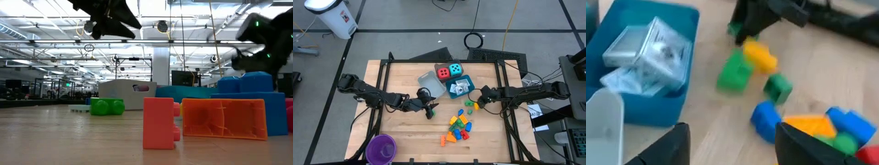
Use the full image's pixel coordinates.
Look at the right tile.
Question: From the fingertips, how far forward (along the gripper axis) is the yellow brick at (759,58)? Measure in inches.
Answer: 11.5

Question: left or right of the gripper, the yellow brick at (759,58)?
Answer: right

